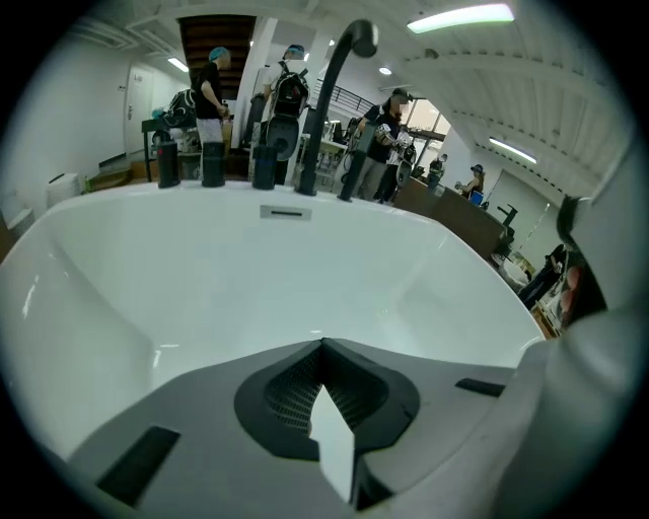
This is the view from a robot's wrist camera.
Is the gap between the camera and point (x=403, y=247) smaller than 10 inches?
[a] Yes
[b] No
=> b
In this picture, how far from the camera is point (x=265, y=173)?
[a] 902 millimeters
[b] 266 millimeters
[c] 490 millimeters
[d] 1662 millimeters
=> b
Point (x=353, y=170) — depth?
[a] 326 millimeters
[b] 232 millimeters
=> a
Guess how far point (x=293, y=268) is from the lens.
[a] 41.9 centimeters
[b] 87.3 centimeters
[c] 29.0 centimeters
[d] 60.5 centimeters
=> a
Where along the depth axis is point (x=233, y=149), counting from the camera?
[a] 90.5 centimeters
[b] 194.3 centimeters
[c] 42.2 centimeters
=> b
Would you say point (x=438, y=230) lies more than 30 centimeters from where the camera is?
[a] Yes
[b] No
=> a
